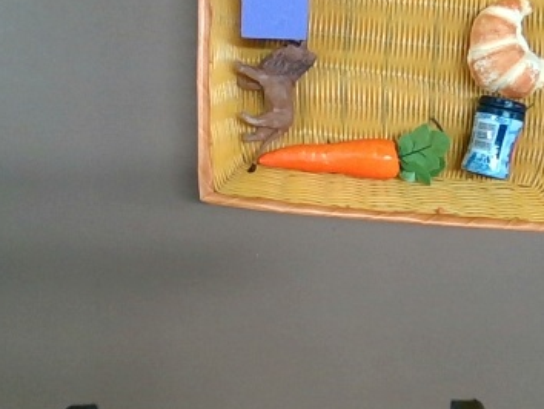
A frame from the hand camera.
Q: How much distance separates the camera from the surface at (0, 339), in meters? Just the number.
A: 0.675
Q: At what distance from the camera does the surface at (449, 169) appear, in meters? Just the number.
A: 0.623
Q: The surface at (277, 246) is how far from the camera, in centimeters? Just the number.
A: 64.6
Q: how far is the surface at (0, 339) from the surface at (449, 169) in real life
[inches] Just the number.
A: 20.6
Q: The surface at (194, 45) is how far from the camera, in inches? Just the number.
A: 24.0
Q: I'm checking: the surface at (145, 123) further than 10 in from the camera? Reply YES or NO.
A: YES
